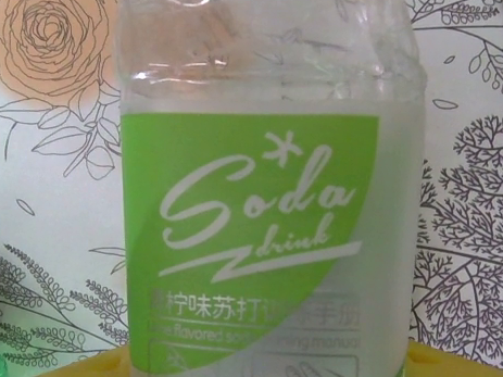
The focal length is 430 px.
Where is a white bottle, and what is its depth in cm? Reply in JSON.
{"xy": [302, 369], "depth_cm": 6.5}
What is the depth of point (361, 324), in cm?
6.6
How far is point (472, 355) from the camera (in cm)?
11.9
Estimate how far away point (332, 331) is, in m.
0.065
